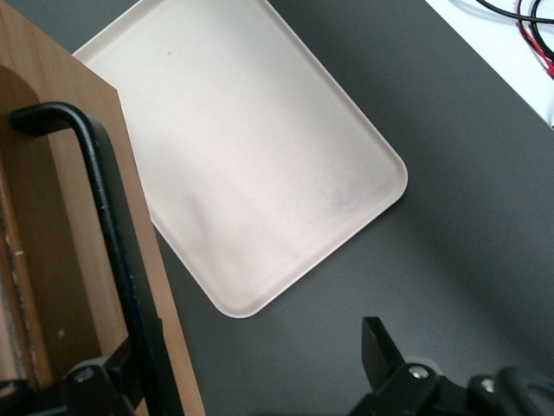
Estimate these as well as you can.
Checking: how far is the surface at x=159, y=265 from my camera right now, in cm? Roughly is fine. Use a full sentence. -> The depth of the surface at x=159, y=265 is 21 cm.
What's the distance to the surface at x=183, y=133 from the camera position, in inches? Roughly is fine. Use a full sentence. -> The z-distance from the camera to the surface at x=183, y=133 is 16 in.
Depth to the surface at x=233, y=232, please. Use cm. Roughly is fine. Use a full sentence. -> Along the camera's viewing axis, the surface at x=233, y=232 is 39 cm out.
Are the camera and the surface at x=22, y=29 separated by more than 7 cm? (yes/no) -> Yes
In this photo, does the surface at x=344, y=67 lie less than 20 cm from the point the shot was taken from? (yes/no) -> No
